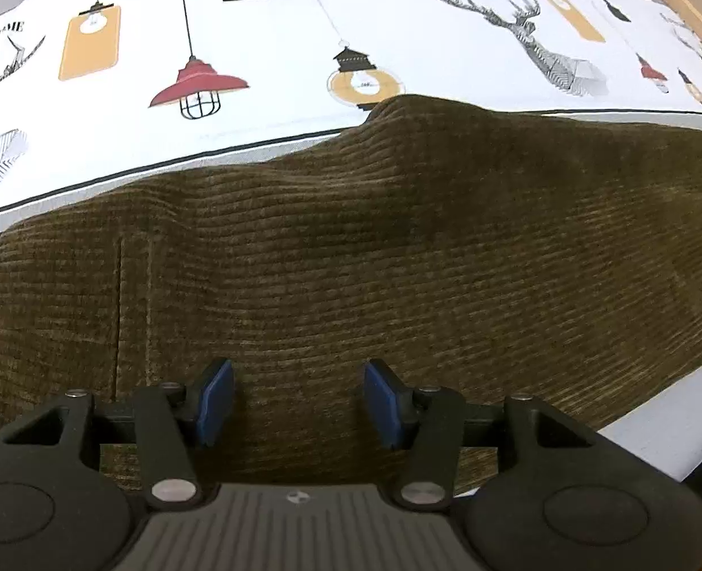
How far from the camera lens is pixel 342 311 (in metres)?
0.216

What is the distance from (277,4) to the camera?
0.346 meters

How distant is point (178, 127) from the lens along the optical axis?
275 millimetres

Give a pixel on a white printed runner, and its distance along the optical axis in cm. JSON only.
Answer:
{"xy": [256, 55], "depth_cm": 31.4}

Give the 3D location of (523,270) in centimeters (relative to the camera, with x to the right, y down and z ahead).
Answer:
(9.4, -0.8, 22.0)

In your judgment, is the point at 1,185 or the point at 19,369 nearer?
the point at 19,369

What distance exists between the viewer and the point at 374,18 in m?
0.359

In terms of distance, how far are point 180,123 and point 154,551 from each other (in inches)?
11.60

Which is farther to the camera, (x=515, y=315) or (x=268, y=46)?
(x=268, y=46)

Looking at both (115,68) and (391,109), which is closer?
(391,109)

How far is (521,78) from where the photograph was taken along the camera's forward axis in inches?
14.23

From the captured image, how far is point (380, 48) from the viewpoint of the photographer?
0.342m

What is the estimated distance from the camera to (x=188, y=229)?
213 mm

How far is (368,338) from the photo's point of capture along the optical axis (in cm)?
21.2

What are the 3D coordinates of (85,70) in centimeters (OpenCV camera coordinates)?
(-22.7, -18.8, 28.3)

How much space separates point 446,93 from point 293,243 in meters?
0.213

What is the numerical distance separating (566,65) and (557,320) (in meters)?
0.346

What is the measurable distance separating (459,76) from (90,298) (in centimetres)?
34.2

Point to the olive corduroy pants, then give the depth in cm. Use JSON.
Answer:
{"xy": [370, 249], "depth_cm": 22.5}
